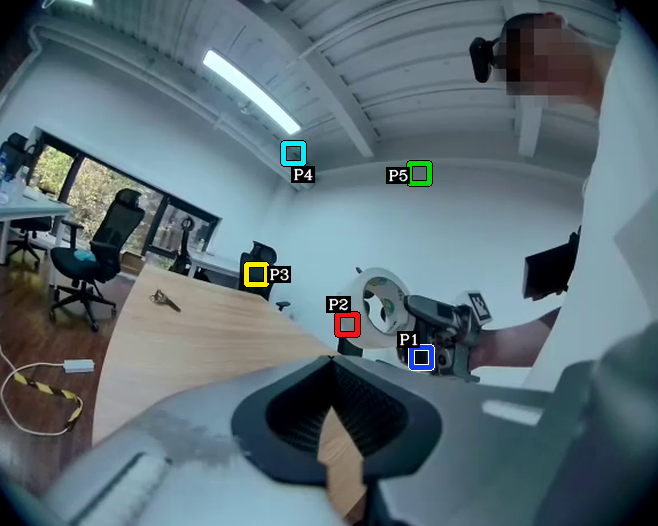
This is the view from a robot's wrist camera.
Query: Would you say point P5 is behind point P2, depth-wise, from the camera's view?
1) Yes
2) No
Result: 1
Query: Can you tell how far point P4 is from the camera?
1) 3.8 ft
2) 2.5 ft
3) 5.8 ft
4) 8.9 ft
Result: 4
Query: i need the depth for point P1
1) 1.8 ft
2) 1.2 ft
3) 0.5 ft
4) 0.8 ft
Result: 4
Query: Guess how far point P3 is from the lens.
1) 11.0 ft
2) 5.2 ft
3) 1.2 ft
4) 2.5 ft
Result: 2
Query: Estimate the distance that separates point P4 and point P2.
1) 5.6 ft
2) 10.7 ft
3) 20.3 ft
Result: 2
